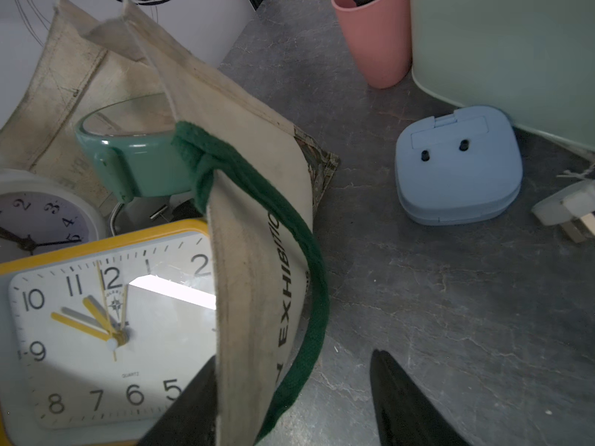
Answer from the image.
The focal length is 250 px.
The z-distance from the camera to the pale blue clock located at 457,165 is 205 millimetres.
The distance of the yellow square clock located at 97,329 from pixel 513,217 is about 303 millimetres.
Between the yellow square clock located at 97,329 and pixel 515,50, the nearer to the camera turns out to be the yellow square clock located at 97,329.
